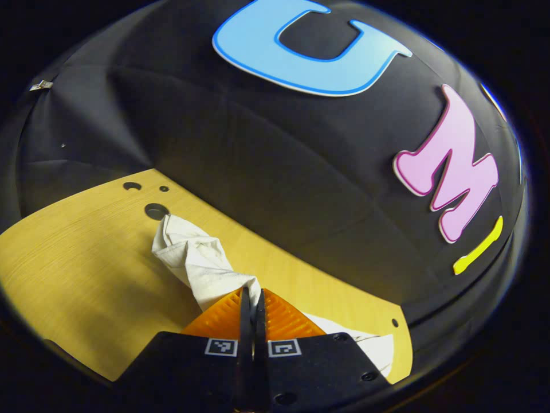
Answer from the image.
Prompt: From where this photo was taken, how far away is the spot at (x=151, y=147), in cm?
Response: 34.9

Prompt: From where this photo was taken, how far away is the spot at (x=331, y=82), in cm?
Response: 20.1

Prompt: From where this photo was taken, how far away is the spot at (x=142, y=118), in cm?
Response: 29.6

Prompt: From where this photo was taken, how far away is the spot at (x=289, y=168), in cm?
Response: 30.9

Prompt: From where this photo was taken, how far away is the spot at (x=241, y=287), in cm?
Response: 12.5

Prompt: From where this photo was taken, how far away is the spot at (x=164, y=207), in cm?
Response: 35.6

